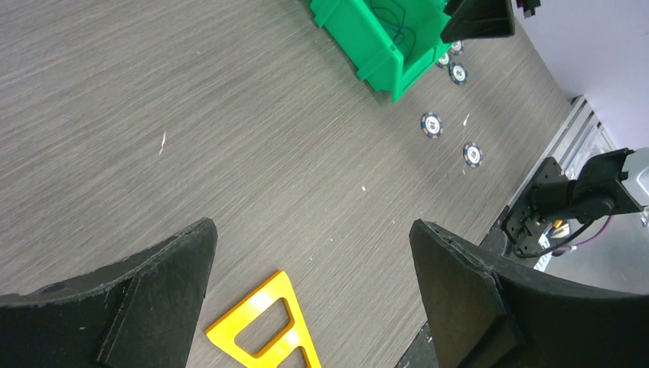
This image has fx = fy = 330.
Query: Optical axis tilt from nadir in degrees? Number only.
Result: 27
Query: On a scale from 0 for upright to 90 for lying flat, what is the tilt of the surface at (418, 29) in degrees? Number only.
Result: 0
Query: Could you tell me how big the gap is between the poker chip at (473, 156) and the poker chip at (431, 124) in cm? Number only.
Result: 5
